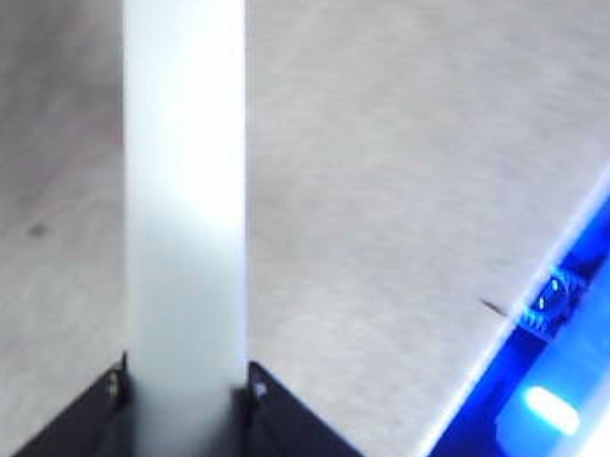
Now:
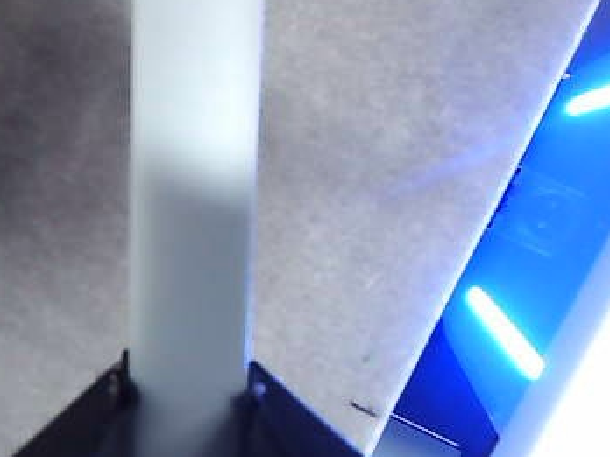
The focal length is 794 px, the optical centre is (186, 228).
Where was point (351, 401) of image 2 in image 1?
[484, 296]
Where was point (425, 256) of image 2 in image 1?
[567, 178]
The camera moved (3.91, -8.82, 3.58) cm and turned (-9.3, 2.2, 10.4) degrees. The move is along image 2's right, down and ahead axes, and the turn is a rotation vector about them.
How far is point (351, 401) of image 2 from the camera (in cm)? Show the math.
Same point in image 1: (484, 296)
Lens distortion: small
With the camera's turn undone = (484, 296) rotated by (9.3, -2.2, -10.4) degrees = (447, 116)
Parallax in y = 116 − 401 = -285 px
Pixels from centre = 116 − 228 = -112 px
Depth = (focal length × move down − pixels from centre × move ahead) / parallax = (794 × (-8.82) − (-112) × 3.58) / (-285) = (-7003.08 − (-400.96)) / (-285) = -6602.12 / (-285) = 23.2 cm
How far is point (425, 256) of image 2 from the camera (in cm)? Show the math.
Same point in image 1: (567, 178)
Lens distortion: small
With the camera's turn undone = (567, 178) rotated by (9.3, -2.2, -10.4) degrees = (514, -18)
Parallax in y = -18 − 256 = -274 px
Pixels from centre = -18 − 228 = -246 px
Depth = (focal length × move down − pixels from centre × move ahead) / parallax = (794 × (-8.82) − (-246) × 3.58) / (-274) = (-7003.08 − (-880.68)) / (-274) = -6122.4 / (-274) = 22.3 cm
